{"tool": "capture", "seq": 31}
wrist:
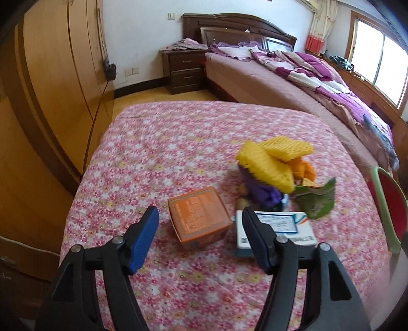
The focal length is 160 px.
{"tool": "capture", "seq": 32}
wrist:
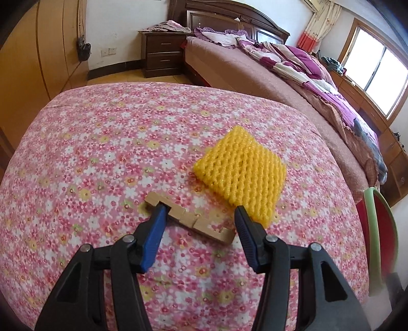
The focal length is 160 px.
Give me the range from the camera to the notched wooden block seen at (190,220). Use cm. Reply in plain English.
Along the camera's viewing axis, the notched wooden block seen at (190,220) is 11.5 cm out.
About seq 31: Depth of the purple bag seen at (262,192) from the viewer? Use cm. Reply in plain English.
Looking through the camera, the purple bag seen at (262,192) is about 16.9 cm away.
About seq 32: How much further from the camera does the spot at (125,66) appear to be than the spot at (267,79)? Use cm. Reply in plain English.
The distance from the camera to the spot at (125,66) exceeds that to the spot at (267,79) by 64.8 cm.
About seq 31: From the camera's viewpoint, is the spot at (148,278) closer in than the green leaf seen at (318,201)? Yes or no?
yes
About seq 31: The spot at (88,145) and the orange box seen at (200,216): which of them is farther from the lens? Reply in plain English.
From the camera's viewpoint, the farther of the spot at (88,145) and the orange box seen at (200,216) is the spot at (88,145).
